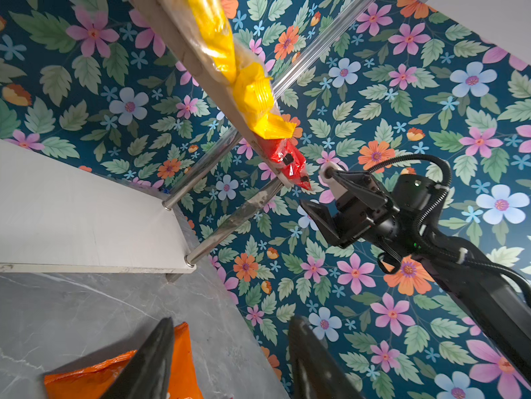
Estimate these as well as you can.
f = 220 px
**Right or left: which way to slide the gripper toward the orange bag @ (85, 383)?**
left

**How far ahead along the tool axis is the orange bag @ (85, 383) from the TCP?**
76 mm

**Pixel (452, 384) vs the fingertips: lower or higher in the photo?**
lower

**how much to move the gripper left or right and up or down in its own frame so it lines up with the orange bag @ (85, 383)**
172 mm to the left, 201 mm down

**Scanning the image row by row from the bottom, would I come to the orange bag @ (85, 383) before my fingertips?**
yes

